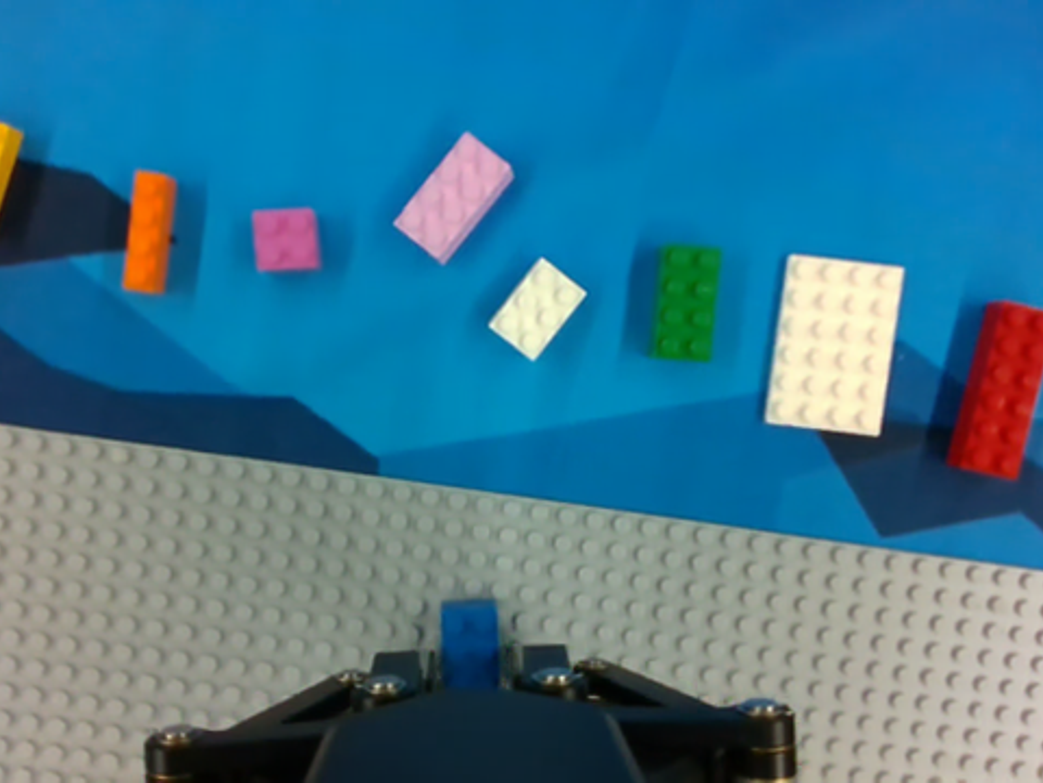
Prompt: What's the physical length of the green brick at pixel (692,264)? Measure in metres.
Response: 0.030 metres.

